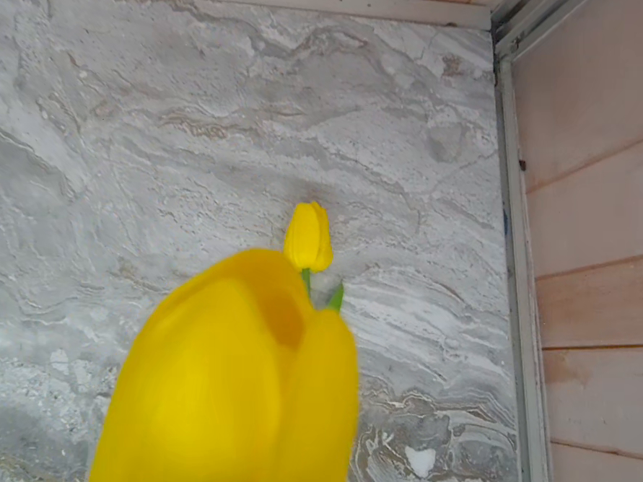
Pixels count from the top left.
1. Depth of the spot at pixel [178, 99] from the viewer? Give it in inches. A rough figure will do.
14 in.
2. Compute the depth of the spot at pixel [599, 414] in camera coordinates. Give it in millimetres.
407 mm.
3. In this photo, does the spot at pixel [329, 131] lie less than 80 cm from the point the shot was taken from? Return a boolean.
True
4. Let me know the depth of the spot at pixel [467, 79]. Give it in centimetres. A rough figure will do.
43 cm.
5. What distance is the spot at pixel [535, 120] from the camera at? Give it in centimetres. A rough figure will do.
48 cm.
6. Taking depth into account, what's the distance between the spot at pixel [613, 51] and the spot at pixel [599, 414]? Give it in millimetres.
243 mm.
